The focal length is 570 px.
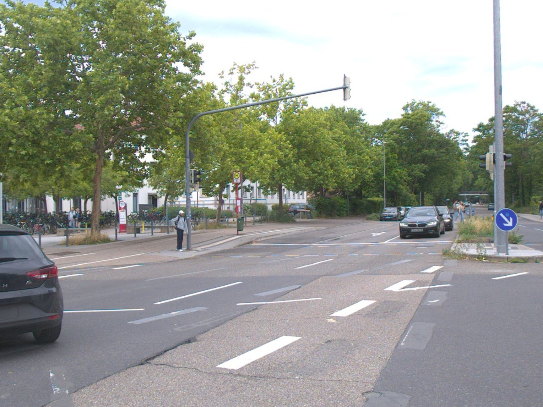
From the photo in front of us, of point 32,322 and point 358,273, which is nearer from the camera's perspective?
point 32,322

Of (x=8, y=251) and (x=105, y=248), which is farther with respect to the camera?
(x=105, y=248)

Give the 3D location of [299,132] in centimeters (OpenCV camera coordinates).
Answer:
(237, -568, 4844)

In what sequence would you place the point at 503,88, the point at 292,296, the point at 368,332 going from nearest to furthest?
the point at 368,332 < the point at 292,296 < the point at 503,88

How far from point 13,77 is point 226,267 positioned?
13500mm

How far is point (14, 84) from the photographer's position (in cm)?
2529

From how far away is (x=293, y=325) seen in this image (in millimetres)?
7669

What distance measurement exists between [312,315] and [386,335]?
172 centimetres

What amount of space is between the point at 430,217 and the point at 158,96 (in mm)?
13961

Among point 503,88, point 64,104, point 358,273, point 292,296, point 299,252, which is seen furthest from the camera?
point 64,104

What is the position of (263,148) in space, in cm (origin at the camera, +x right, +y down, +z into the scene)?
(-54, -348, 3831)

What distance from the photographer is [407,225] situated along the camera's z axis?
27.7 metres

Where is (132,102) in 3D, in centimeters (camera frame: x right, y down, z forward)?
(-611, -425, 2526)

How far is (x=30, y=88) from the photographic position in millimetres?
24156

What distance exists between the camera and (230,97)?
39089mm

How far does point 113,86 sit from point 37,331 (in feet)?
56.6

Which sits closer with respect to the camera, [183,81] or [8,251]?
[8,251]

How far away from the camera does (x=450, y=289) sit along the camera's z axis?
35.3 feet

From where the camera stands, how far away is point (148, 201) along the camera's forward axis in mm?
73366

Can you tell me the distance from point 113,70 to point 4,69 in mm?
5911

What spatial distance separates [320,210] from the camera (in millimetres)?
63705

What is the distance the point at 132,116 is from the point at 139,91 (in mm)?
5503

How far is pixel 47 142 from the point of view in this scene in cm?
2223
